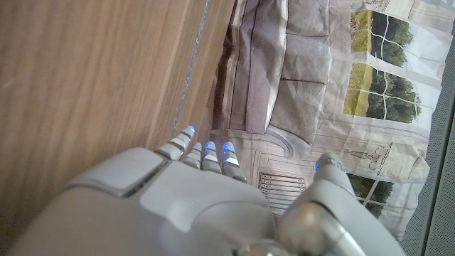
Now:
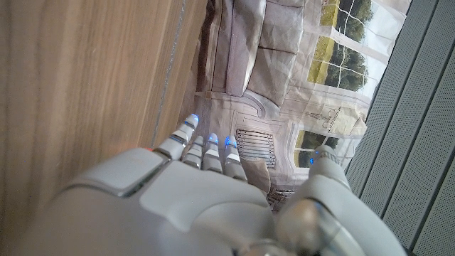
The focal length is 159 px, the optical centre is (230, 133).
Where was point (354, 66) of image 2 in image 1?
[401, 93]
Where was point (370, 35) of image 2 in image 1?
[412, 58]
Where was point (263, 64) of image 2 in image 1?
[287, 96]
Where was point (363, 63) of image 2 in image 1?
[412, 90]
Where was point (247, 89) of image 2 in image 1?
[270, 125]
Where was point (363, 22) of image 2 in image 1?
[402, 45]
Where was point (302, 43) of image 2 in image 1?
[332, 72]
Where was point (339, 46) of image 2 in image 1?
[378, 72]
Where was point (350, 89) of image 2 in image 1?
[401, 121]
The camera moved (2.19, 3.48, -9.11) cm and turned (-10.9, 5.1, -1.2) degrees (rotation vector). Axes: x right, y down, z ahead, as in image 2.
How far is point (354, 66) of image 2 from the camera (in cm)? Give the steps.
In image 1: (401, 93)
Lens distortion: small, but non-square pixels can throw off triangulation
Estimated depth: about 60.9 cm
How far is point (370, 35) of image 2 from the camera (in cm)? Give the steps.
In image 1: (412, 58)
Lens distortion: small, but non-square pixels can throw off triangulation
Estimated depth: about 63.1 cm
